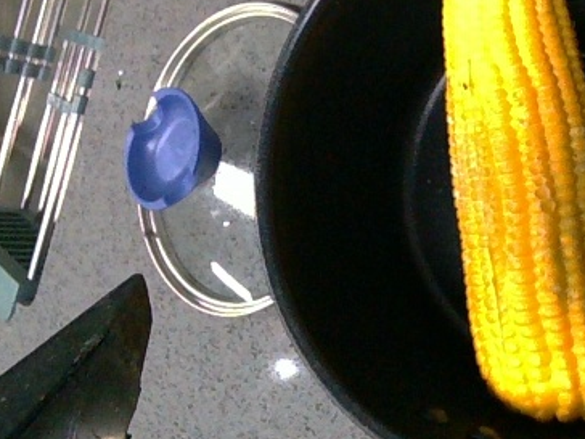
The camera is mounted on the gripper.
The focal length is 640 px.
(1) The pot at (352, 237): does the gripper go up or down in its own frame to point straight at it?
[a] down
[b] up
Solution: [a] down
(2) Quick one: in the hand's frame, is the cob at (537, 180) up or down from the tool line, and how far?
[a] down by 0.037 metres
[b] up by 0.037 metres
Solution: [a] down by 0.037 metres
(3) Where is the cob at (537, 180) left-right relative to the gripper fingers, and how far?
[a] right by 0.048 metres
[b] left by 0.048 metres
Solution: [a] right by 0.048 metres
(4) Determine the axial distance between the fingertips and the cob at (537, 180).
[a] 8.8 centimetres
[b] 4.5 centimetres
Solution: [a] 8.8 centimetres
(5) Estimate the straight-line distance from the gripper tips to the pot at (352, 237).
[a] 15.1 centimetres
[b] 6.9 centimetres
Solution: [a] 15.1 centimetres
